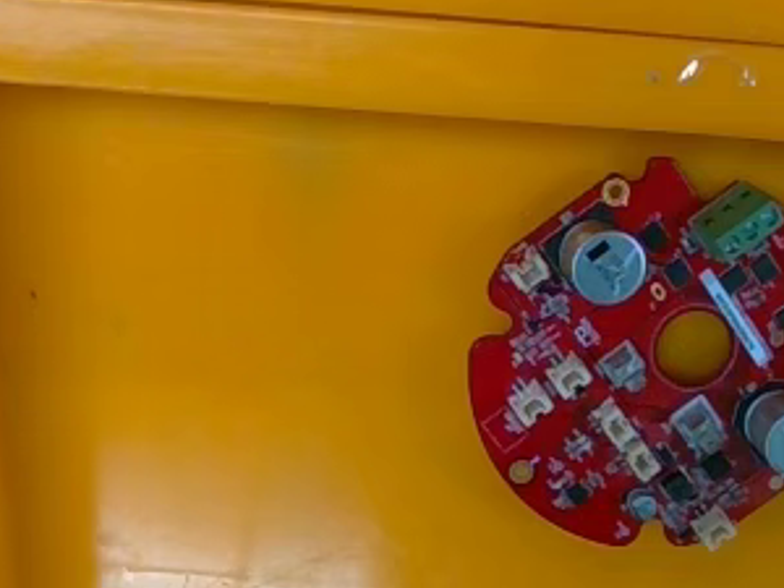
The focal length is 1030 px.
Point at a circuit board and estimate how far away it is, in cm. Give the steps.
Location: (581, 416)
Edges: (590, 540), (700, 199)
Apparent size = sqrt((700 - 590)**2 + (540 - 199)**2) = 358 px
True size ~ 8.6 cm
Depth = focal length * true size / apparent size = 1030 * 8.6 / 358 = 24.7 cm
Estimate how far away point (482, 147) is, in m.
0.233
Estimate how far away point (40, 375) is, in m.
0.255
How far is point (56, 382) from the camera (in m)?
0.255
